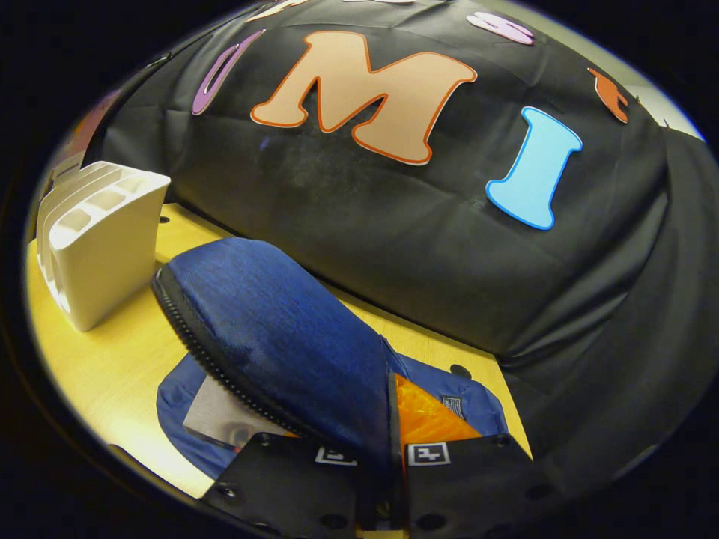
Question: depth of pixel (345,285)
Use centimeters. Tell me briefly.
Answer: The camera sees pixel (345,285) at a depth of 50.3cm.

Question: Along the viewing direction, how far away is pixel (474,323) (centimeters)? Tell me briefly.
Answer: Looking through the camera, pixel (474,323) is about 47.5cm away.

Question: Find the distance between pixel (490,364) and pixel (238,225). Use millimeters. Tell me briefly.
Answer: The straight-line distance between pixel (490,364) and pixel (238,225) is 695mm.

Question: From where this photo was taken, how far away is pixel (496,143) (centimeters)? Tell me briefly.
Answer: Looking through the camera, pixel (496,143) is about 32.9cm away.

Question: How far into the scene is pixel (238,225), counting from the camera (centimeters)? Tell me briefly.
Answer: Looking through the camera, pixel (238,225) is about 49.3cm away.

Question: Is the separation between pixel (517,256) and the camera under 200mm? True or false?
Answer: false

